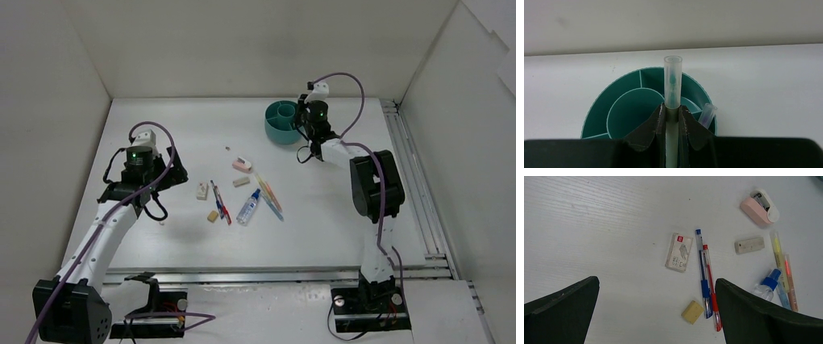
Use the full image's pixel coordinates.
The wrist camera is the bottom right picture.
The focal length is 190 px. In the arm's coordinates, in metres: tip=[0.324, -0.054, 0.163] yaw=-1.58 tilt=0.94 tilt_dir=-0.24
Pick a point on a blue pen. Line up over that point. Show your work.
Blue pen: at (701, 261)
Spot straight below the gripper: (630, 271)
Error right in the picture ~ 0.117 m
Error up in the picture ~ 0.017 m
Picture right, in the arm's axes = (cos(yaw), sin(yaw)) = (cos(-1.58), sin(-1.58)) = (-0.009, -1.000)
Picture up, in the arm's axes = (-sin(yaw), cos(yaw)) = (1.000, -0.009)
Move = error right * picture right + error up * picture up = 0.117 * (-0.009, -1.000) + 0.017 * (1.000, -0.009) = (0.016, -0.117) m
Target = tip + move = (0.324, -0.054) + (0.016, -0.117) = (0.340, -0.171) m
Length of the move = sqrt(0.016**2 + (-0.117)**2) = 0.118 m
Lined up before the move (within 0.02 m)? 0.118 >= 0.02, so no
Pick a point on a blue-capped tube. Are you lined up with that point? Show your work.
Blue-capped tube: at (766, 288)
Spot straight below the gripper: (630, 271)
Error right in the picture ~ 0.232 m
Error up in the picture ~ -0.029 m
Picture right, in the arm's axes = (cos(yaw), sin(yaw)) = (cos(-1.58), sin(-1.58)) = (-0.009, -1.000)
Picture up, in the arm's axes = (-sin(yaw), cos(yaw)) = (1.000, -0.009)
Move = error right * picture right + error up * picture up = 0.232 * (-0.009, -1.000) + (-0.029) * (1.000, -0.009) = (-0.031, -0.232) m
Target = tip + move = (0.324, -0.054) + (-0.031, -0.232) = (0.293, -0.286) m
Length of the move = sqrt((-0.031)**2 + (-0.232)**2) = 0.234 m
Lined up (within 0.02 m)? 0.234 >= 0.02, so no
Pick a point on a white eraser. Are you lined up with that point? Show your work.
White eraser: at (679, 252)
Spot straight below the gripper: (630, 271)
Error right in the picture ~ 0.073 m
Error up in the picture ~ 0.031 m
Picture right, in the arm's axes = (cos(yaw), sin(yaw)) = (cos(-1.58), sin(-1.58)) = (-0.009, -1.000)
Picture up, in the arm's axes = (-sin(yaw), cos(yaw)) = (1.000, -0.009)
Move = error right * picture right + error up * picture up = 0.073 * (-0.009, -1.000) + 0.031 * (1.000, -0.009) = (0.030, -0.073) m
Target = tip + move = (0.324, -0.054) + (0.030, -0.073) = (0.354, -0.127) m
Length of the move = sqrt(0.030**2 + (-0.073)**2) = 0.079 m
Lined up (within 0.02 m)? 0.079 >= 0.02, so no
